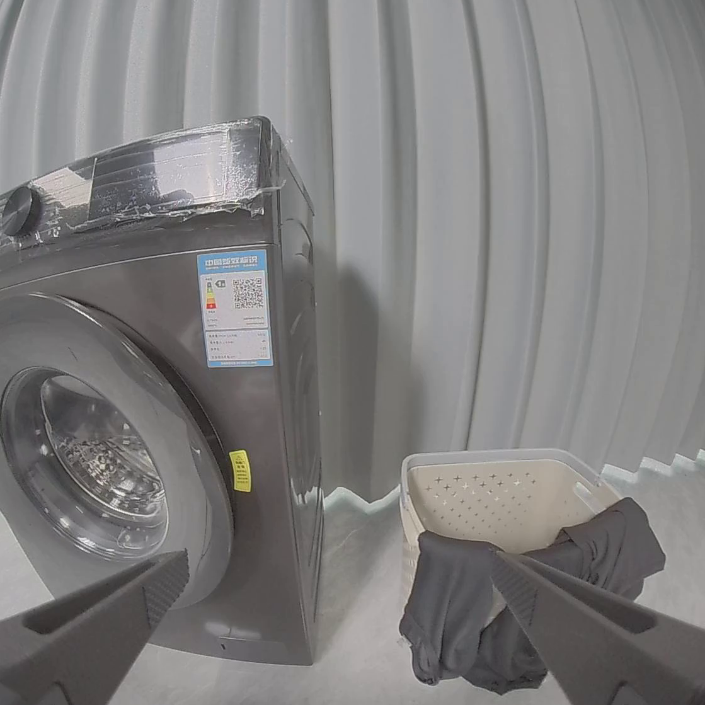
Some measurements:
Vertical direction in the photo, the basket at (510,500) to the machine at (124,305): up.
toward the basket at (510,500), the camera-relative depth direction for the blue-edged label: farther
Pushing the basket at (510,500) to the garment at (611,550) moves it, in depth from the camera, closer
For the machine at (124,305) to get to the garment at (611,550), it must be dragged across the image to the right.
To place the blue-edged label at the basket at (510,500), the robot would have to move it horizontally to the right in the image.
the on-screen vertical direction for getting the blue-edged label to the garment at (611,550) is down
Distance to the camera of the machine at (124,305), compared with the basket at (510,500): closer.
